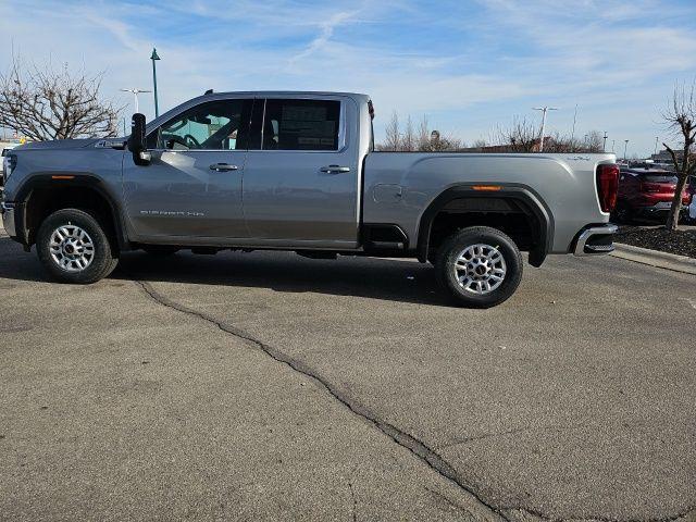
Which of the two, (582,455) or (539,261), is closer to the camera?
(582,455)

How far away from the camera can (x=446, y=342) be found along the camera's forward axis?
15.5ft

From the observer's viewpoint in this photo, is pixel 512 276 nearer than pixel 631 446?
No

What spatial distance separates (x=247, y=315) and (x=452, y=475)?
9.75 ft

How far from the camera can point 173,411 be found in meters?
3.37

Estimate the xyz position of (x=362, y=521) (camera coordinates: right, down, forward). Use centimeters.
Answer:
(6, 111, 243)

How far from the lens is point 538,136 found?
73.4 feet

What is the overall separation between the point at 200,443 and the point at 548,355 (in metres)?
2.78

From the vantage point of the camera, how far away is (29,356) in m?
4.17

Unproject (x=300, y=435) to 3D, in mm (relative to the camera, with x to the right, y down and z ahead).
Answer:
(-259, 956, 3133)

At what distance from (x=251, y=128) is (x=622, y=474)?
4635 mm

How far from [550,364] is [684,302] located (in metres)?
2.95

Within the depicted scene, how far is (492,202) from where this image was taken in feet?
18.7

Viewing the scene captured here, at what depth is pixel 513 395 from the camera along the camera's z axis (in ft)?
12.2

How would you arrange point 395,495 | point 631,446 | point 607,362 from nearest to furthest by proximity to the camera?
point 395,495 → point 631,446 → point 607,362

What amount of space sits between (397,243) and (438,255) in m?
0.43

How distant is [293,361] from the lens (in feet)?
13.7

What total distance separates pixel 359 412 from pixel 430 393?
56cm

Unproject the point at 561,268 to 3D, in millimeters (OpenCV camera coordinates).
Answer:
(3055, 101, 8180)

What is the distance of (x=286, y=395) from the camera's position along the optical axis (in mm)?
3627

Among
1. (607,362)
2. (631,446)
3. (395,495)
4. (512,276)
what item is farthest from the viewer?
(512,276)

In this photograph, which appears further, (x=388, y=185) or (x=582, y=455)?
(x=388, y=185)

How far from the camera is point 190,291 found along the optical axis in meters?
6.16
